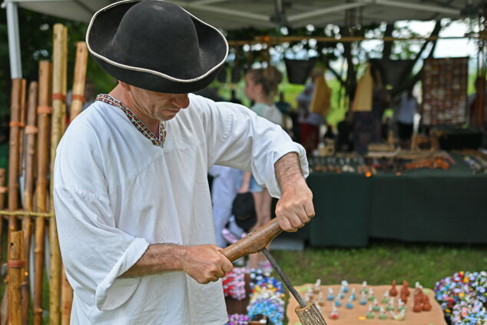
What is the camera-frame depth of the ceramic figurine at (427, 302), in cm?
366.6
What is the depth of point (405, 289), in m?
3.904
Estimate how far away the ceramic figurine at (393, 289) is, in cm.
396.2
